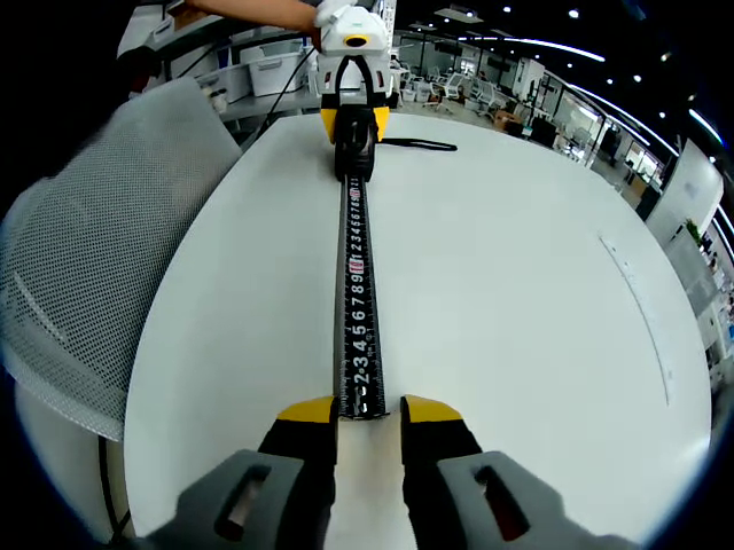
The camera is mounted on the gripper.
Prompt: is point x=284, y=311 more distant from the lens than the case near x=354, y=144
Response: no

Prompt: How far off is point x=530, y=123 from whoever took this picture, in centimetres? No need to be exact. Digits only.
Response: 328

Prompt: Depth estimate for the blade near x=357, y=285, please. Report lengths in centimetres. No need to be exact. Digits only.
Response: 16

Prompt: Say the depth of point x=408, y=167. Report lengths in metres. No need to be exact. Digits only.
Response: 0.30

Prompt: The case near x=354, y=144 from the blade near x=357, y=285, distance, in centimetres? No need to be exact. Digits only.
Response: 17

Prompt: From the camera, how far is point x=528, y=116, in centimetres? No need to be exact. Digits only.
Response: 328

